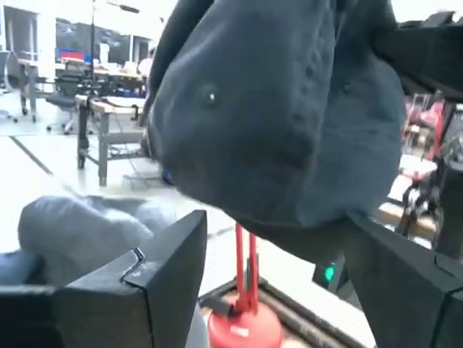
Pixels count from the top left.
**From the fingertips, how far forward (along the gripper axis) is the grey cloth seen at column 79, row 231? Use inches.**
6.5in

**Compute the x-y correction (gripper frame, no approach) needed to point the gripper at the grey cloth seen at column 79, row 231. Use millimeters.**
left: 172mm, down: 95mm

